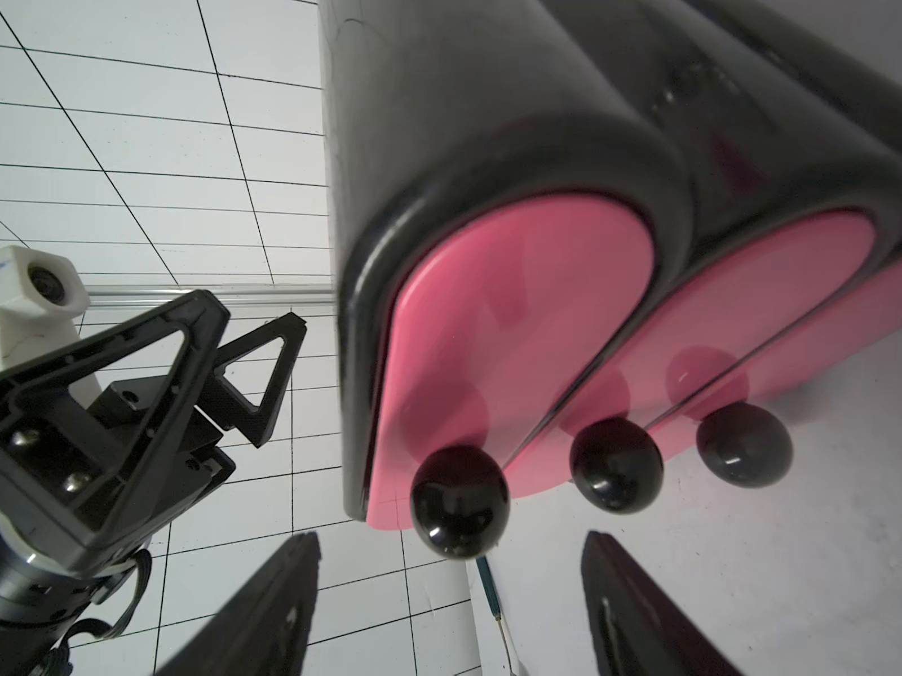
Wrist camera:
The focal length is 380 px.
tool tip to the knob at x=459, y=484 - 0.6 inches.
